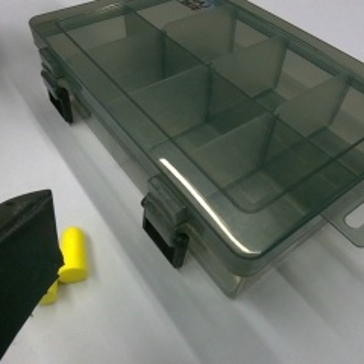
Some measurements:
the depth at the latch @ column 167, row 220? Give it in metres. 0.131
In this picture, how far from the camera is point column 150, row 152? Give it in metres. 0.136
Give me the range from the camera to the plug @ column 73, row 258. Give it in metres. 0.141
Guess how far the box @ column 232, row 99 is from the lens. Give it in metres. 0.177
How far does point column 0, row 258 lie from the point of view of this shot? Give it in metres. 0.064
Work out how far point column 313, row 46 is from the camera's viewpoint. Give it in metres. 0.194
